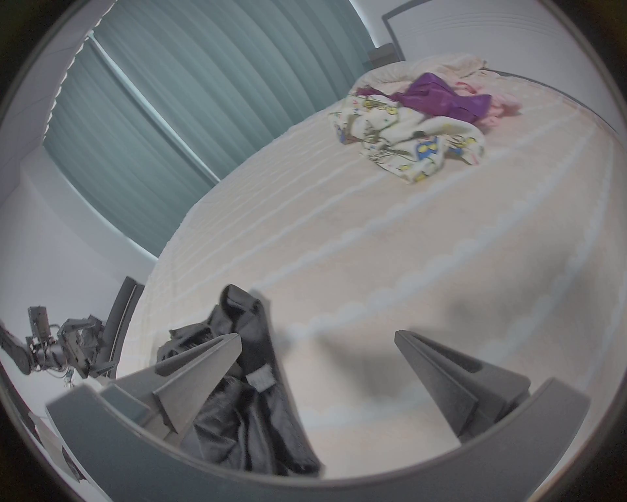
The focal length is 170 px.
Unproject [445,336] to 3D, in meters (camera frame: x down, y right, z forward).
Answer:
(0.060, 0.093, 0.092)

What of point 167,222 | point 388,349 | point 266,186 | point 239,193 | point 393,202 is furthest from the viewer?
point 167,222

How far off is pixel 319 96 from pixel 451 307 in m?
1.585

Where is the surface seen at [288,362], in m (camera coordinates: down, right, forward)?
(0.103, -0.022, 0.139)

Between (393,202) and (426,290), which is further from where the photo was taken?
(393,202)

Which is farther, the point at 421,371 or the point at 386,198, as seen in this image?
the point at 386,198

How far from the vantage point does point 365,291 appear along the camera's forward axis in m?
0.144

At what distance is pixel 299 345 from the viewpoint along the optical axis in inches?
5.69

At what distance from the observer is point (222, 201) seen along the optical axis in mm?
633

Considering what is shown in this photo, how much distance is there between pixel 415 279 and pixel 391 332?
48 millimetres

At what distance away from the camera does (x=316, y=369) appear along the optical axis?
0.124 meters

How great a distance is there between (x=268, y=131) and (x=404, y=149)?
54.69 inches

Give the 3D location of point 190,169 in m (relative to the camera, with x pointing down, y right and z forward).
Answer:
(-0.748, -1.117, 1.243)

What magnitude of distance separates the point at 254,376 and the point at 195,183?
5.848 ft

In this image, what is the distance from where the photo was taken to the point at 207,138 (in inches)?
43.62

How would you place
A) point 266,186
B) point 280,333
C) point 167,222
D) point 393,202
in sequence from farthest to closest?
1. point 167,222
2. point 266,186
3. point 393,202
4. point 280,333

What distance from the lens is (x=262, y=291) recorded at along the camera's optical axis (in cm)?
20.9

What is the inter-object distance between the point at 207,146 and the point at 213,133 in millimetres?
125

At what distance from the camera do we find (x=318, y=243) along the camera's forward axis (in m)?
0.207

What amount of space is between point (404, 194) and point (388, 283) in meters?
0.112

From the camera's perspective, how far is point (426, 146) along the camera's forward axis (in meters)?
0.174

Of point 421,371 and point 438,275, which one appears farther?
point 438,275

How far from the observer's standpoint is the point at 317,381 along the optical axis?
0.118m
